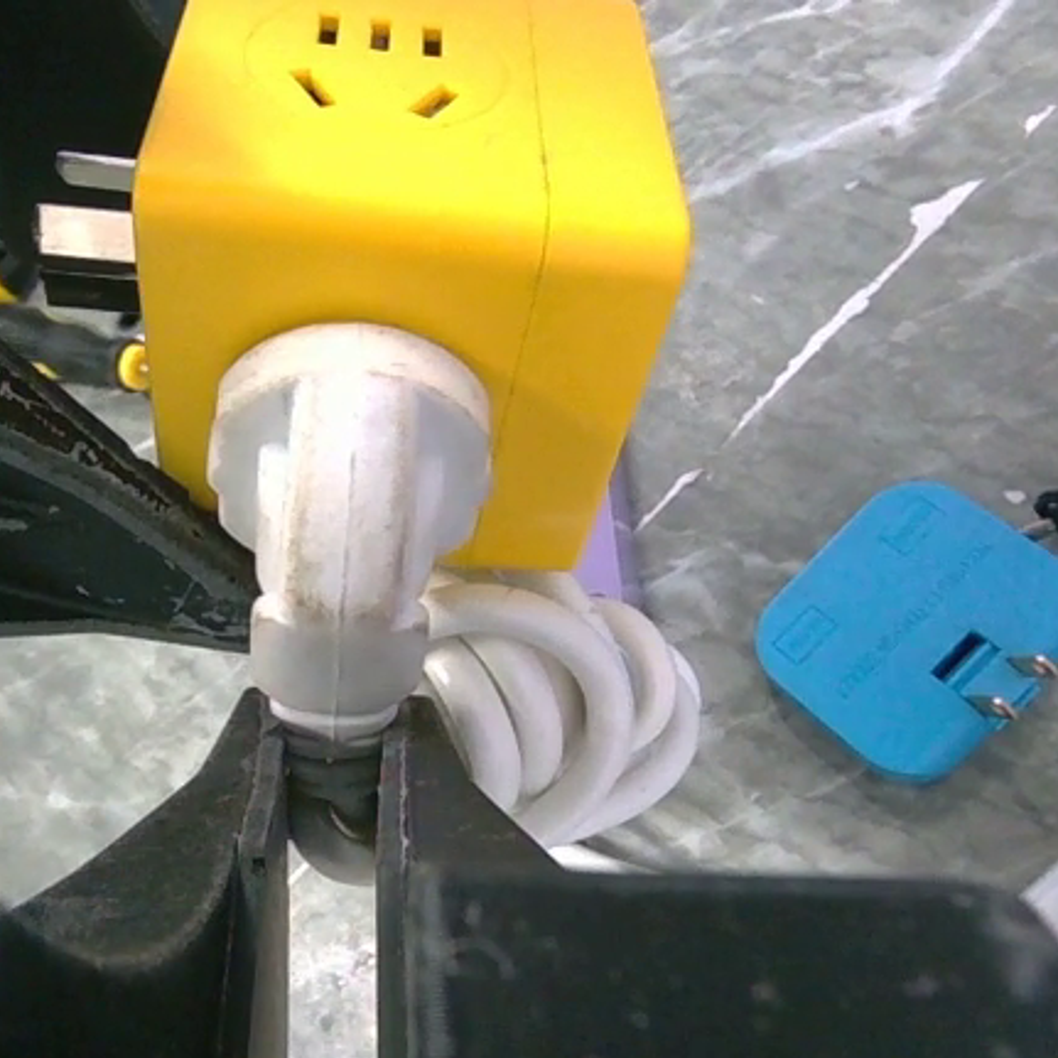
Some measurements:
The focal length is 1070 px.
[request] Suppose a toy car drives from the plug at column 919, row 632 straight to the photo's left side. Does it have to cross the middle of the photo? Answer in JSON.
[reply] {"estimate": "yes"}
[request] Seen through the back of a slide of this image, which side holds the plug at column 919, row 632, right or left? Answer in JSON.
[reply] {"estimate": "left"}
